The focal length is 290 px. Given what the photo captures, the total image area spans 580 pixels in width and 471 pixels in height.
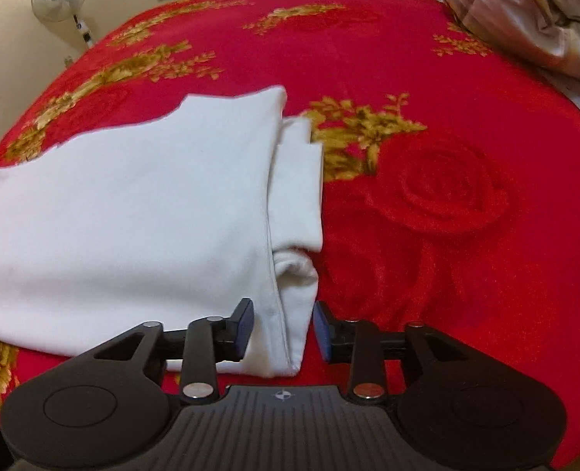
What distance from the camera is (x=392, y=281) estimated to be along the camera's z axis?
0.19m

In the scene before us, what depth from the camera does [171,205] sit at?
0.20 m

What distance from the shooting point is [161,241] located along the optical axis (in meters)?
0.19

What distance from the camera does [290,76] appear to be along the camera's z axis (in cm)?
34.8

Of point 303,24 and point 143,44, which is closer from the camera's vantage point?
point 303,24

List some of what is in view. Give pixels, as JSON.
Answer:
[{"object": "plaid quilt", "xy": [538, 30]}]

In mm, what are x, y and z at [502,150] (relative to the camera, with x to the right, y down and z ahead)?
(236, -94, 246)

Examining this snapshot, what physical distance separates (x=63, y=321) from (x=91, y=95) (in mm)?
514

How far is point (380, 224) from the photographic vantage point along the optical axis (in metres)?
0.21

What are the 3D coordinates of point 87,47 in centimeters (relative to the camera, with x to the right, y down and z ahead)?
(-145.5, -137.5, 137.2)

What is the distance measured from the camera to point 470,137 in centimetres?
25.8

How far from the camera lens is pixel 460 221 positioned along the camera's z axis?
203 millimetres

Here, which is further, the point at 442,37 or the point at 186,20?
the point at 186,20

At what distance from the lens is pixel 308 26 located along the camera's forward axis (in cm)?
48.7

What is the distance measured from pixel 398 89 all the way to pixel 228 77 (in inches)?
9.24

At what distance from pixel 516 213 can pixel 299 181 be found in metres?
0.20

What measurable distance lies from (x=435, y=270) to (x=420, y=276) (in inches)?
0.53

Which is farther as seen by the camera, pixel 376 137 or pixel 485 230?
pixel 376 137
